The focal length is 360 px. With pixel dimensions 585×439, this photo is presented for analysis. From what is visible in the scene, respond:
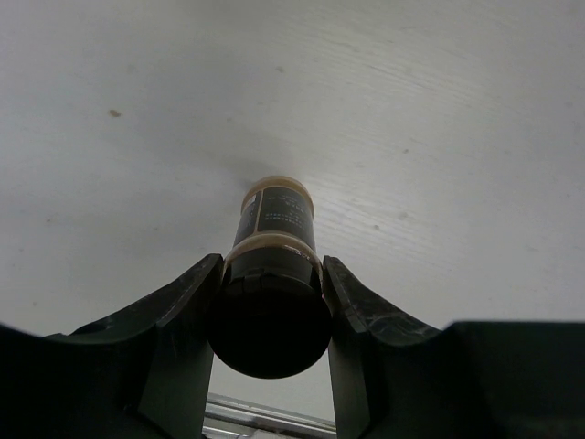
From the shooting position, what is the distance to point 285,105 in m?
0.221

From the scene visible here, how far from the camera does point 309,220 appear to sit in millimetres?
183

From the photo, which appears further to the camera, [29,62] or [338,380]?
[29,62]

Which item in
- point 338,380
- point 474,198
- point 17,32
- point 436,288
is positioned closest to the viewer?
point 338,380

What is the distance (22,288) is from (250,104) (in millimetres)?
217

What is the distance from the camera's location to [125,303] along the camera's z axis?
0.271 metres

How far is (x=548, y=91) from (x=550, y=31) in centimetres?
3.4

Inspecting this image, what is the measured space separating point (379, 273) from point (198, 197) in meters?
0.142

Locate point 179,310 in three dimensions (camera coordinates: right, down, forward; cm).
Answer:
(-2.6, 2.2, 8.8)

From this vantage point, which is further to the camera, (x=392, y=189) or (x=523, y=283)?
(x=523, y=283)

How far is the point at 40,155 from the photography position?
8.97 inches

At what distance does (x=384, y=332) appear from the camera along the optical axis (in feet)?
0.232

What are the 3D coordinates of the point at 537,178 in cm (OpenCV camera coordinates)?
(17.3, -3.0, 24.3)

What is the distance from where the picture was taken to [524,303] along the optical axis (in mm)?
282

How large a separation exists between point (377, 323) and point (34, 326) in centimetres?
30.0

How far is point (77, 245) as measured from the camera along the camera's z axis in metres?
0.252

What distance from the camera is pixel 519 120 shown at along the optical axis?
228 millimetres

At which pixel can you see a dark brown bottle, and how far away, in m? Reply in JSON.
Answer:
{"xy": [276, 240], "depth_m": 0.134}
